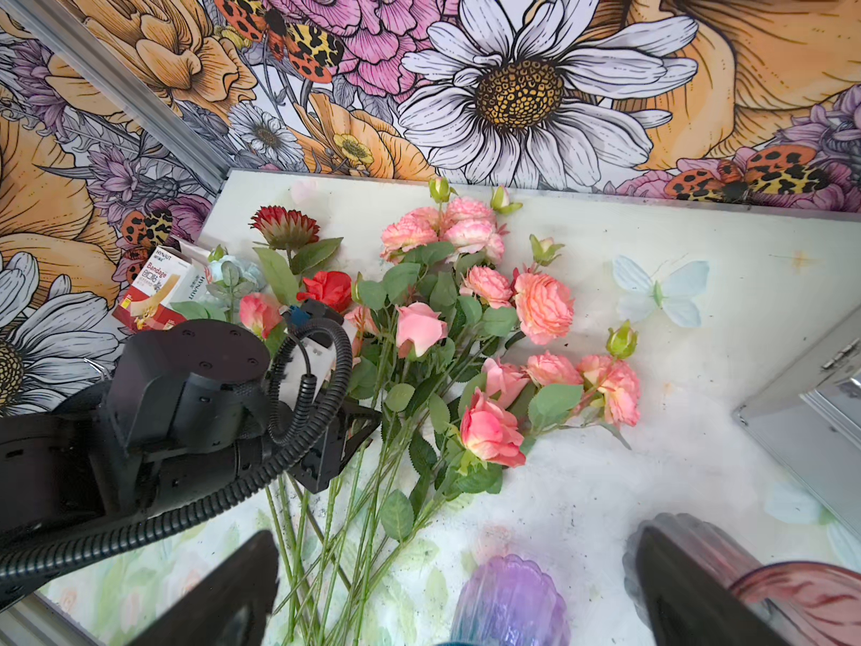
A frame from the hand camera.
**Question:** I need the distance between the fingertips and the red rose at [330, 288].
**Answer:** 45.0 cm.

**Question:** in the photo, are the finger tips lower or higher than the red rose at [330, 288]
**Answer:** Lower.

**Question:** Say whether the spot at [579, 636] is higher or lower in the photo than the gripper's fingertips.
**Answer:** Lower.

